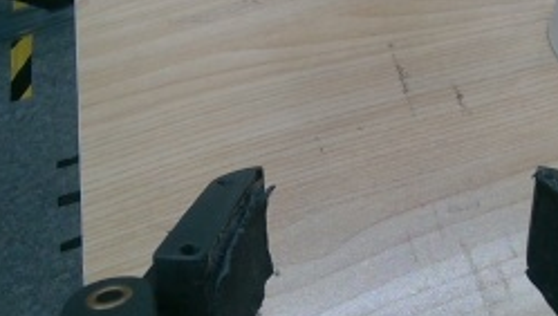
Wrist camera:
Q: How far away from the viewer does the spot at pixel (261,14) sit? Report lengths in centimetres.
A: 25.2
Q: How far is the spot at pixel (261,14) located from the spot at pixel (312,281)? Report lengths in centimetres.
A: 13.9
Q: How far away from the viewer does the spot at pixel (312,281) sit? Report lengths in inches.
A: 7.2
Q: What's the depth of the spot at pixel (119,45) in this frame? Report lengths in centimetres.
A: 26.4
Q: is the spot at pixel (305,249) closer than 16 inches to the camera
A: Yes.
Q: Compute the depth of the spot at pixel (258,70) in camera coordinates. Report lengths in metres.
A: 0.235
